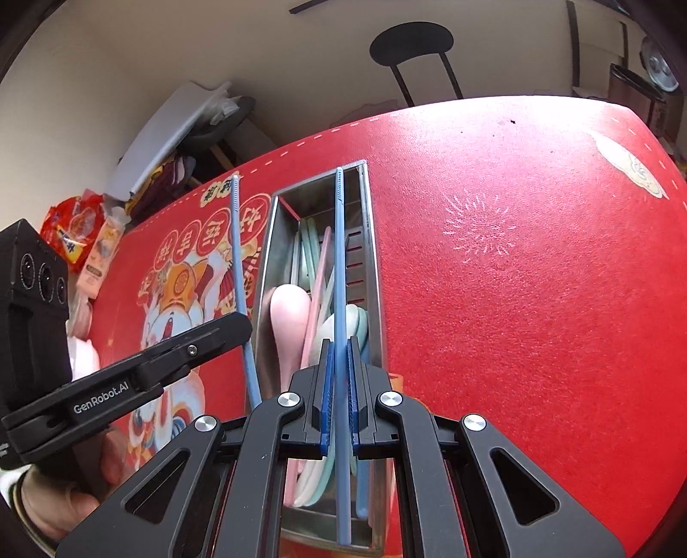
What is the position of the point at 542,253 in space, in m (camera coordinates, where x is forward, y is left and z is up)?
(0.153, -0.151, 0.023)

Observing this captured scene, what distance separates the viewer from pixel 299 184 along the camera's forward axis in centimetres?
23.1

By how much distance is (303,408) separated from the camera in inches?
3.00

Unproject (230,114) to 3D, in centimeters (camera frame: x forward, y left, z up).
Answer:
(72.2, 37.6, 59.1)

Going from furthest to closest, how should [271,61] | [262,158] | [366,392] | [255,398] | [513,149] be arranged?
1. [271,61]
2. [262,158]
3. [513,149]
4. [255,398]
5. [366,392]

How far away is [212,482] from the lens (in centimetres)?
5.1

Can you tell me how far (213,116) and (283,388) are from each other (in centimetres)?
95.9

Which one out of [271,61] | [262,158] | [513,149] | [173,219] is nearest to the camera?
[513,149]

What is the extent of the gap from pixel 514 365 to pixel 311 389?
0.431 ft

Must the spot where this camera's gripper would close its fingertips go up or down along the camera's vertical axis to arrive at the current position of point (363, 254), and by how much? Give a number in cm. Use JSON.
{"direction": "up", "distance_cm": 6.2}

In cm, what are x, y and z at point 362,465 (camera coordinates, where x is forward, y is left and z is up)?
(14.2, -1.5, -11.6)

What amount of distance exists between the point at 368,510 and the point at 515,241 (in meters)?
0.212

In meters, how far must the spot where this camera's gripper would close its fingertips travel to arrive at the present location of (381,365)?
0.023

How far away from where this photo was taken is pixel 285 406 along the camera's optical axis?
2.94 inches

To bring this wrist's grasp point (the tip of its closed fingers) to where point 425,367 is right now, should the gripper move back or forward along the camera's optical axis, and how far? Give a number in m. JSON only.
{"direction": "forward", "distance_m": 0.033}

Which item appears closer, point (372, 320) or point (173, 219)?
point (372, 320)

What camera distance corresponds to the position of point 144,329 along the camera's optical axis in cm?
33.6

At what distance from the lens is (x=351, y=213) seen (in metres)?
0.243

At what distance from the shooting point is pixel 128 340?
0.353m

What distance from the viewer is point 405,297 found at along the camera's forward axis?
0.620 ft

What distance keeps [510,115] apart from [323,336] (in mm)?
315

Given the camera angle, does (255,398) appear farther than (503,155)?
No

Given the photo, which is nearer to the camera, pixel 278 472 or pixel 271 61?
pixel 278 472

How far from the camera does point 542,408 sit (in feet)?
0.380

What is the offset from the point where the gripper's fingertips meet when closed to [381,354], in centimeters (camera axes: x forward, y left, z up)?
(0.9, -2.2, -0.1)

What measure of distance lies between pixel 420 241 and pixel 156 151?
94.0 centimetres

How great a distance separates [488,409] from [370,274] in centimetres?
11.6
